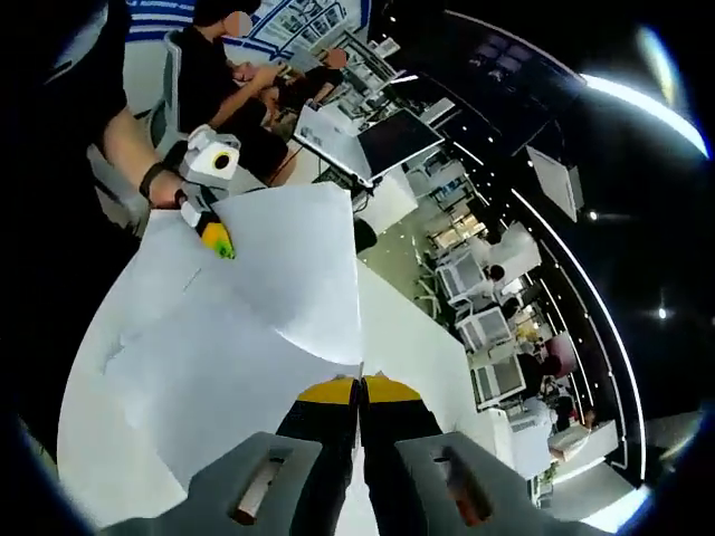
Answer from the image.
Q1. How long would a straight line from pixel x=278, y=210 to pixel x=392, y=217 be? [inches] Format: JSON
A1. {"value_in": 73.6}

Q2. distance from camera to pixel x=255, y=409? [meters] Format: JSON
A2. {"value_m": 0.248}

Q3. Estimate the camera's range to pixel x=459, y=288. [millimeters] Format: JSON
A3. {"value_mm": 2699}

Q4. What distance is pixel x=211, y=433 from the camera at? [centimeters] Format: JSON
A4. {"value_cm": 18.4}

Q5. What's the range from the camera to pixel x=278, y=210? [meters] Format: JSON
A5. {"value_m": 0.235}

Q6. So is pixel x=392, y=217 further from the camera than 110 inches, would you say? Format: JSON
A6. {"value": false}

